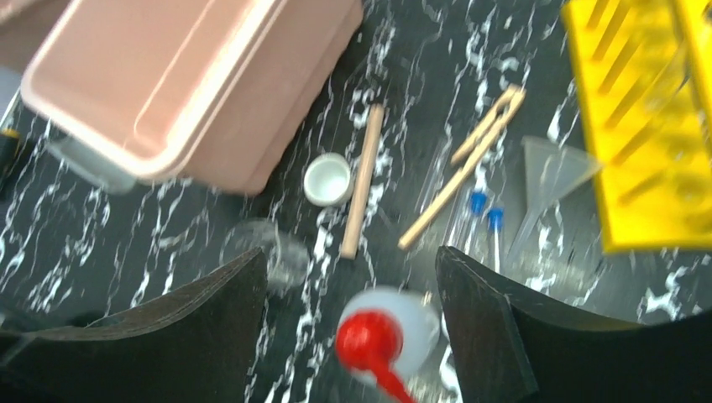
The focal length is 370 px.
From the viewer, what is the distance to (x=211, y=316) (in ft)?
0.289

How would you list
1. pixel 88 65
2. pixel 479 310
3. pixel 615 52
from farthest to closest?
1. pixel 88 65
2. pixel 615 52
3. pixel 479 310

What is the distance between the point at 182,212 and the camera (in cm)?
41.9

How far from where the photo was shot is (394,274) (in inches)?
13.05

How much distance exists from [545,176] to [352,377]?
0.243 meters

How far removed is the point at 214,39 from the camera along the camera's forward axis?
0.450 m

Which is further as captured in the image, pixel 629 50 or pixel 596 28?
pixel 596 28

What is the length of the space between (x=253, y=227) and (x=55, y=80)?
0.228 meters

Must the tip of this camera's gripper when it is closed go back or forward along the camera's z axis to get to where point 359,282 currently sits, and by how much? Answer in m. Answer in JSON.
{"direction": "forward", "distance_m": 0.189}

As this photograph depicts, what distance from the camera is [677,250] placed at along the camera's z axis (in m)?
0.274

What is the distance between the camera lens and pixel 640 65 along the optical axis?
301mm

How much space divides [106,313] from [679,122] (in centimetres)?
58.9

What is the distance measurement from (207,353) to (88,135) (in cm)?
27.5

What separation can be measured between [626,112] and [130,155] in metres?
0.390

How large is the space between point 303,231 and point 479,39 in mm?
263

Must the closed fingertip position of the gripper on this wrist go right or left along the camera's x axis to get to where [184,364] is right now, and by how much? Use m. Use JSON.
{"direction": "left", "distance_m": 0.027}

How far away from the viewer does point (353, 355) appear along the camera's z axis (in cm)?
18.4

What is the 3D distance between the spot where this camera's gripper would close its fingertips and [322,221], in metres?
0.218

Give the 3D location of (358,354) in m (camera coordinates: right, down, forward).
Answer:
(0.001, 0.075, 0.183)

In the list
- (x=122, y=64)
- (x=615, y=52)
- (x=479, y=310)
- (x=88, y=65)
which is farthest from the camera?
(x=122, y=64)

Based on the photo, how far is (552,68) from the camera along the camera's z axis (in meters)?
0.337

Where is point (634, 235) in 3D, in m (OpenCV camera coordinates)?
(0.209, 0.023, 0.271)

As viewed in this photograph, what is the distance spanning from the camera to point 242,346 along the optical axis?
4.36 inches

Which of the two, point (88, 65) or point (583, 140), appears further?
point (88, 65)

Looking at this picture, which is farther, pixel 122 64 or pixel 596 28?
pixel 122 64

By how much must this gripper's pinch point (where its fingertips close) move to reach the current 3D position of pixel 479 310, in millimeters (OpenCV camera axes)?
(40, 10, -55)

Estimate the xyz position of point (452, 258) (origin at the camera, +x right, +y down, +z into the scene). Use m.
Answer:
(0.032, 0.018, 0.121)
